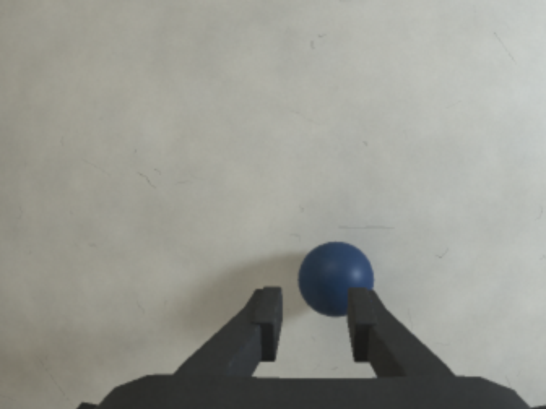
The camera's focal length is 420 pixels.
Can you tell me whether pixel (194, 47) or the ball at (333, 276) is closer to the camera?
Answer: The ball at (333, 276).
pixel (90, 351) or pixel (372, 12) nearer to camera
Answer: Pixel (372, 12).
How far away from the viewer does pixel (33, 39) sit?
Answer: 240 mm.
From where this photo was taken, how far away is pixel (85, 72)?
Answer: 238 mm.
Which is the closer of the two, pixel (98, 309) or pixel (346, 286)?
Answer: Pixel (346, 286).
